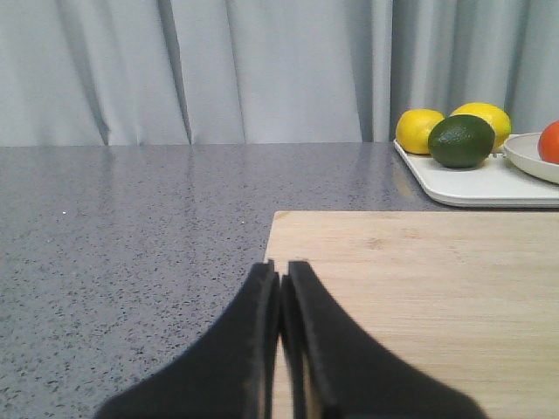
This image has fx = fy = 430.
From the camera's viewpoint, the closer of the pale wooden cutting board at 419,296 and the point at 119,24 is the pale wooden cutting board at 419,296.
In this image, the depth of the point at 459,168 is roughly 53.0 cm.
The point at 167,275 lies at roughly 32.0 cm from the camera.
